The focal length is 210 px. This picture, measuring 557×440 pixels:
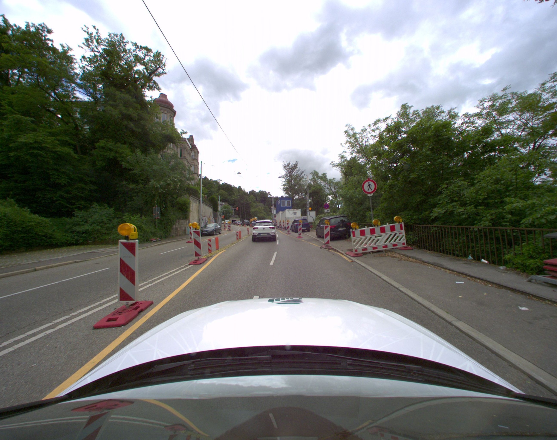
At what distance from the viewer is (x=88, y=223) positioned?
16.3 m

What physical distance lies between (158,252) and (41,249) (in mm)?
9442

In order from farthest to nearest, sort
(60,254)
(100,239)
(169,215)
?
(169,215), (100,239), (60,254)

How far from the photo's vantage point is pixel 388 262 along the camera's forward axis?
6.56m

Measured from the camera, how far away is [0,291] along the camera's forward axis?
5.30 metres

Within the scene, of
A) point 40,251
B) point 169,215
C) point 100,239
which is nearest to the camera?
point 40,251

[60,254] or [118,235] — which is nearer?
[60,254]

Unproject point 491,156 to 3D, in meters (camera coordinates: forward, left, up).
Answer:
(8.28, -8.33, 2.43)

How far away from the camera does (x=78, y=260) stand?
31.5 feet

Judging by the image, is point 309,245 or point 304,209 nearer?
point 309,245

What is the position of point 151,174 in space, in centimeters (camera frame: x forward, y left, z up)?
(1874, 1173, 389)

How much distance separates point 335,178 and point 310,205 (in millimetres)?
7807

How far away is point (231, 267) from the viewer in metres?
6.96

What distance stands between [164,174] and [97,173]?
811cm

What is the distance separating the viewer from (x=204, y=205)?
3240 cm

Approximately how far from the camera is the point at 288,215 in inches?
1346

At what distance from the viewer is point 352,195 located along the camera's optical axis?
1518cm

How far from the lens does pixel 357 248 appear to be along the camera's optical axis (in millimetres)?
8505

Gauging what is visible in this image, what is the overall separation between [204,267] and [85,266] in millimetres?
5445

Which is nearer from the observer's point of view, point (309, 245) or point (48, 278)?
point (48, 278)

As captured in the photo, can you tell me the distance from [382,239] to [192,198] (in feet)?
76.0

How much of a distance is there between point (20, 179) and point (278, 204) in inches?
1341

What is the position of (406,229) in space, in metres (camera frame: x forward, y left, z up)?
(9.19, -5.49, -0.47)
